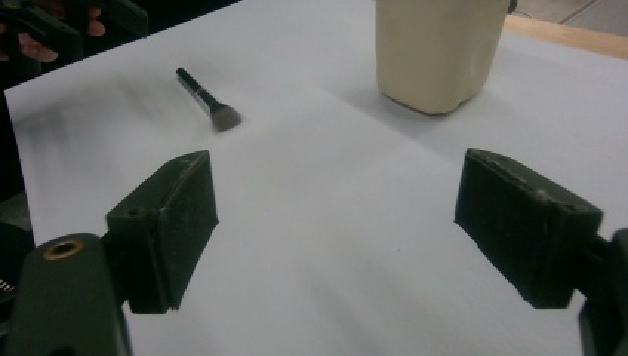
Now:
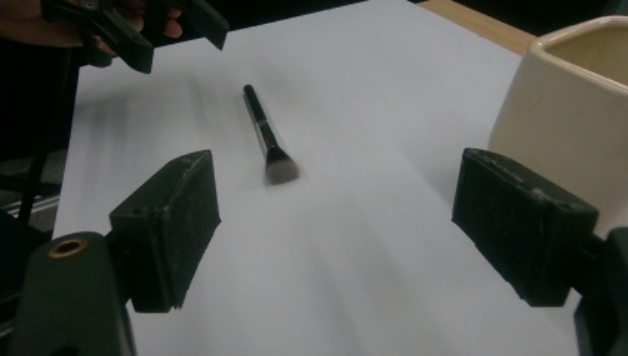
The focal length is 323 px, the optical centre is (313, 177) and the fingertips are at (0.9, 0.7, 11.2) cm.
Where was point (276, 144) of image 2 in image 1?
[214, 100]
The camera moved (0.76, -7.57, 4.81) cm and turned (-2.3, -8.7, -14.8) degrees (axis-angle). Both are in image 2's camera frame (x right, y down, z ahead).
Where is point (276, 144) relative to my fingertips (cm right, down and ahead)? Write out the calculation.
Match in image 1: (214, 100)
Lens distortion: small
Corrected for the turn = (214, 100) rotated by (2.3, 8.7, 14.8) degrees = (288, 73)
Disparity in y = 73 − 144 = -71 px
Pixels from centre = 73 − 177 = -104 px
Depth = (focal length × move down − pixels from centre × move ahead) / disparity = (323 × (-7.57) − (-104) × 4.81) / (-71) = (-2445.11 − (-500.24)) / (-71) = -1944.87 / (-71) = 27.4 cm
Right of the camera = (x − centre x) × depth / focal length = (276 − 313) × 27.4 / 323 = -3.1 cm
Down from the camera = (y − centre y) × depth / focal length = (144 − 177) × 27.4 / 323 = -2.8 cm
From the fingertips = (right, down, depth) − fingertips = (-3.1, -2.8, 27.4) − (0.9, 0.7, 11.2) = (-4.0, -3.5, 16.2) cm
If I closed now, would that point be between the fingertips? no
